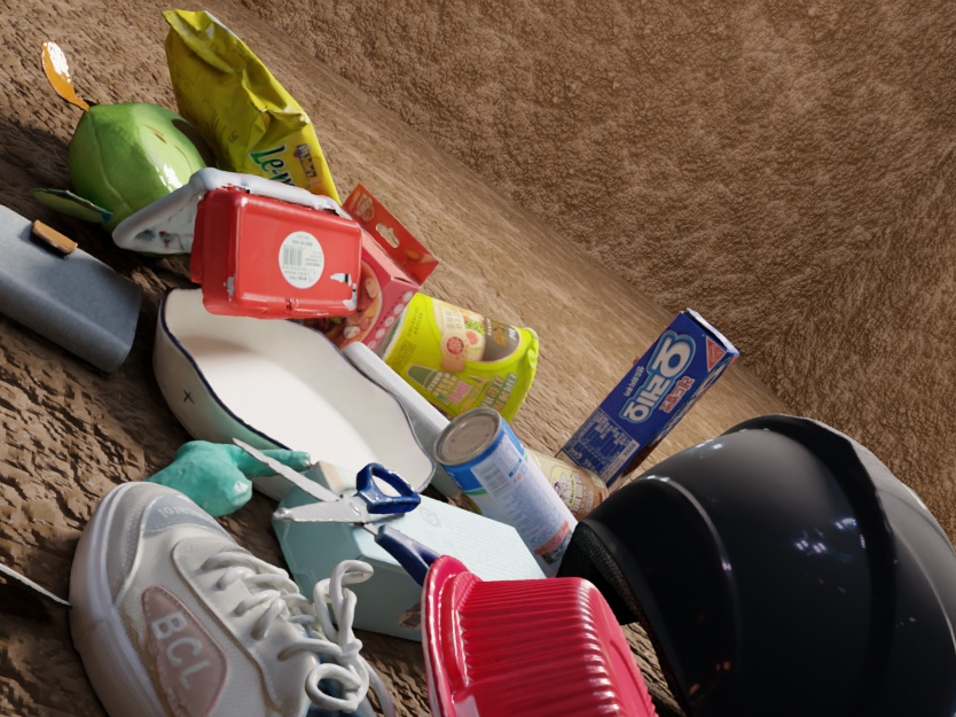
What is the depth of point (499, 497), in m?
0.713
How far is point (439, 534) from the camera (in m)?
0.580
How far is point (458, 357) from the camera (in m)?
0.853
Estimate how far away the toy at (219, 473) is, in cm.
54.3
